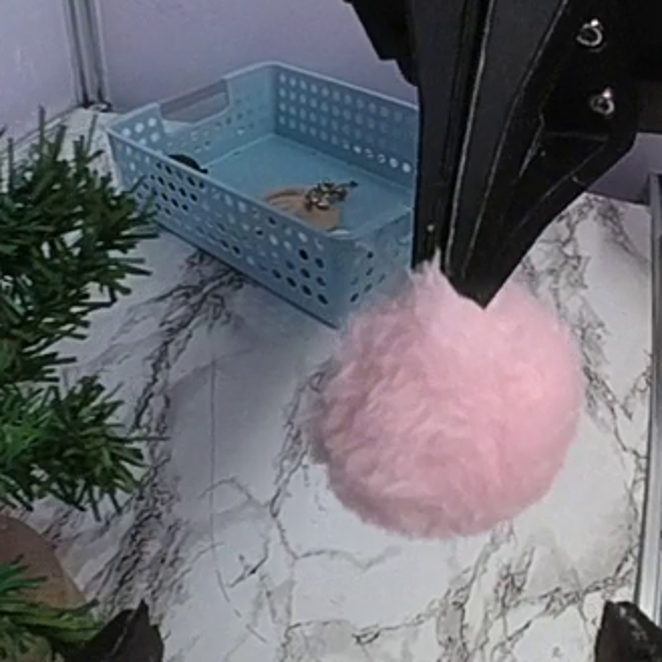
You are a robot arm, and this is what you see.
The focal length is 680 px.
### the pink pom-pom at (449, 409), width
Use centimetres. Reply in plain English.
The true width of the pink pom-pom at (449, 409) is 4.6 cm.

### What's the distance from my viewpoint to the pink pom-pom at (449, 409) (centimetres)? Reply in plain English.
From where the picture was taken, the pink pom-pom at (449, 409) is about 11.1 cm away.

